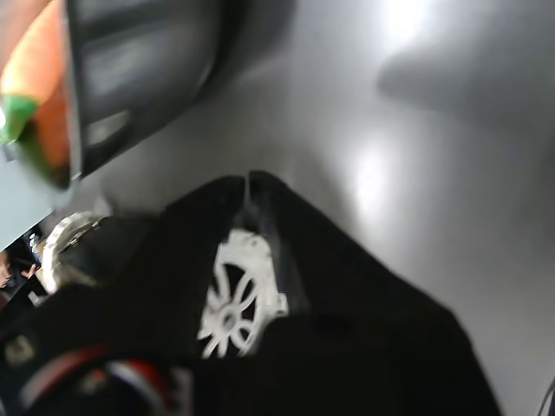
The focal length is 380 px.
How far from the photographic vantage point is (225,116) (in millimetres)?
221

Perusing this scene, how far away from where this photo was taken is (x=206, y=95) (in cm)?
22.2

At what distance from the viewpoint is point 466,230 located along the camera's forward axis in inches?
6.22

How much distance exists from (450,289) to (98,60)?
19.7 centimetres

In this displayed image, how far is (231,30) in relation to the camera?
18.6cm

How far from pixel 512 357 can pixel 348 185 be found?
0.488ft

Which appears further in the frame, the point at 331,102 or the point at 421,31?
the point at 331,102

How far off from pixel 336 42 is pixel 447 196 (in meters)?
0.087

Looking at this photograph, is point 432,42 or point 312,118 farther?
point 312,118

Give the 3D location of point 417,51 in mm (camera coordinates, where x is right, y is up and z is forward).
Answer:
(62, 67, 134)

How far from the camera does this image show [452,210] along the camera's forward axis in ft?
0.520

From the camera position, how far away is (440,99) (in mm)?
138

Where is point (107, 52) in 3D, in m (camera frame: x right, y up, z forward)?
(-0.060, 0.059, 0.118)

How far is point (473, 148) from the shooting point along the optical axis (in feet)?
0.453

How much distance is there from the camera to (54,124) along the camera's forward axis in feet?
0.801

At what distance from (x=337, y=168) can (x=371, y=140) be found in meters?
0.027

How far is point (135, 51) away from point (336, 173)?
0.382 feet

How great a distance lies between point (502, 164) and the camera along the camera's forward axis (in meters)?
0.132

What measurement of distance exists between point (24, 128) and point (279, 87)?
198 mm

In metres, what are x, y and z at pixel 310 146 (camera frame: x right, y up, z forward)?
(0.022, 0.034, 0.195)

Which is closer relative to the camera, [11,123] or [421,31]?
[421,31]
